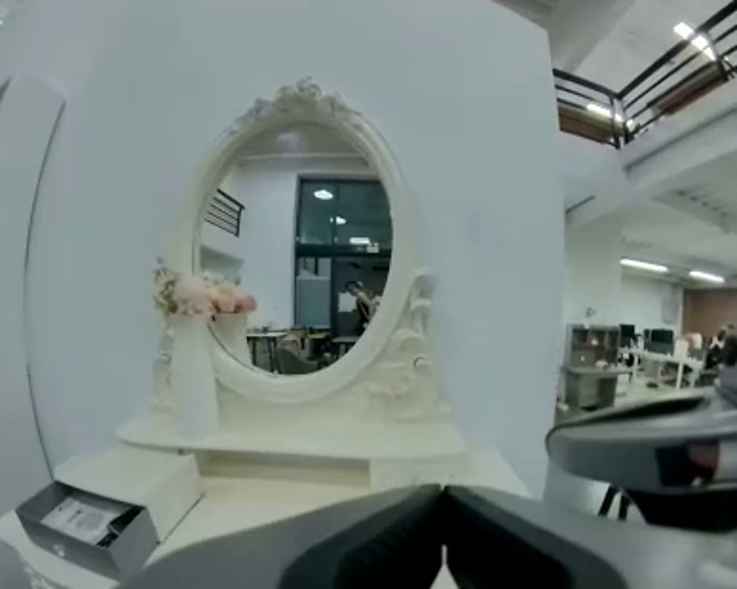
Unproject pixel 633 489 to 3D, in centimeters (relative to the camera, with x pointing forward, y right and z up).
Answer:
(7.5, 11.7, -8.7)

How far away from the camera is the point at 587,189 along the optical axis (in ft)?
7.34

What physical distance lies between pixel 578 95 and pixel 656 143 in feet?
3.45

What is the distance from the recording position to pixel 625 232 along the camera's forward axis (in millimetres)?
3083

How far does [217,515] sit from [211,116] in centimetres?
89.1

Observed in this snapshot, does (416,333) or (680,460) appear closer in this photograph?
(680,460)

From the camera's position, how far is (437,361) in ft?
2.00

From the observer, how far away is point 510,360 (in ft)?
1.97

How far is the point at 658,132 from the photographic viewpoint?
1.55m

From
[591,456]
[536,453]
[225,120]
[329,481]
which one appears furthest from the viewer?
[225,120]

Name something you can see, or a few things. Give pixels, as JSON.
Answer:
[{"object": "oval mirror", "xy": [304, 265]}]

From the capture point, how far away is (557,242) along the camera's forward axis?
61.5 cm

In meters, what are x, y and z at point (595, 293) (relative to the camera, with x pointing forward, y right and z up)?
(3.051, 2.958, 0.112)

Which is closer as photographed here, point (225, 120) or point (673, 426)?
point (673, 426)

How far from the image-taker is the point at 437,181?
0.64 m

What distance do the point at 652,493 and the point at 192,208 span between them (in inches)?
33.17

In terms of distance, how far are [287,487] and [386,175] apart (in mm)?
657

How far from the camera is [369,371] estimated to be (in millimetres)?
584
